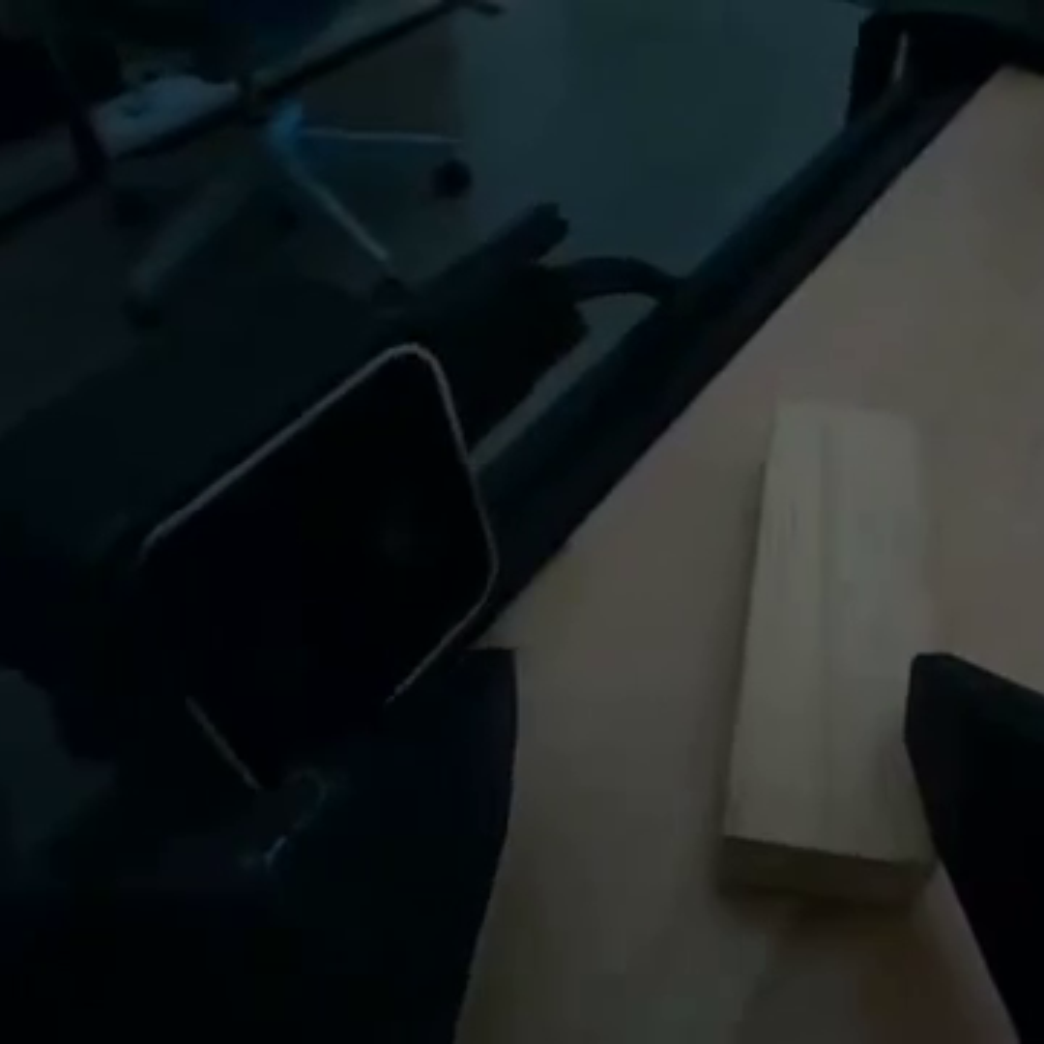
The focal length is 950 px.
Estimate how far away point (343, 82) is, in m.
2.088
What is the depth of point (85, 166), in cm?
180.6
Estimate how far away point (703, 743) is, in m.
0.125
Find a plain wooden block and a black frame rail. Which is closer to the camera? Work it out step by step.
Plain wooden block: pixel (825, 645), depth ≈ 12.0 cm
Black frame rail: pixel (697, 291), depth ≈ 19.1 cm
Comparison: 12.0 < 19.1
Closer to the camera: plain wooden block
